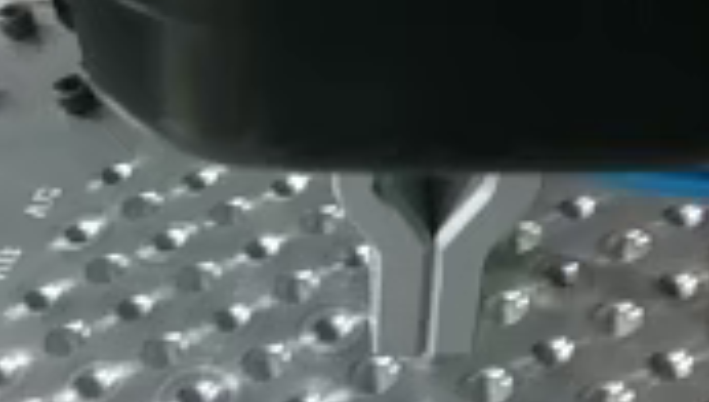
Prompt: Is the separation between the spot at (63, 207) and the camera under 19 inches?
Response: yes

Prompt: How far off is the spot at (26, 223) from whoever took this picture?
Response: 10.4 inches

Prompt: Estimate depth: the spot at (219, 264).
Response: 9.7 inches

